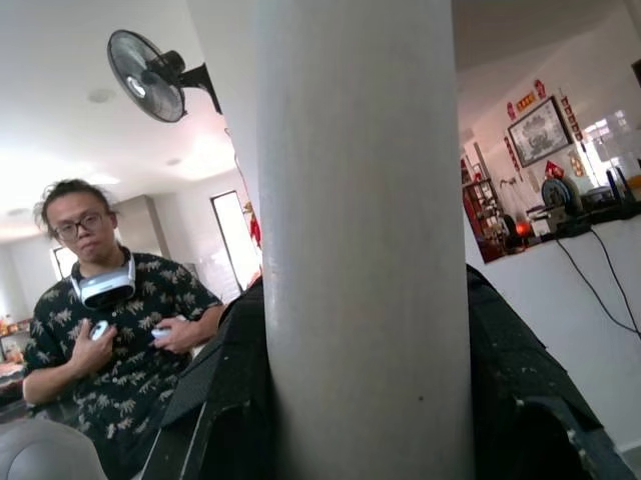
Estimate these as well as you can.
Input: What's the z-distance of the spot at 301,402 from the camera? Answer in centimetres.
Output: About 6.1 centimetres
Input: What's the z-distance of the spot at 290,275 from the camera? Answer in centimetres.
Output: About 6.2 centimetres
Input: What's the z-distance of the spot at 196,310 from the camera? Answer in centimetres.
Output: About 122.6 centimetres
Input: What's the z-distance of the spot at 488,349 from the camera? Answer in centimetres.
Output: About 6.5 centimetres
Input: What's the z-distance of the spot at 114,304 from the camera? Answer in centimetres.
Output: About 116.7 centimetres
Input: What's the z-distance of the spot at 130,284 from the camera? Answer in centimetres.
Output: About 114.6 centimetres
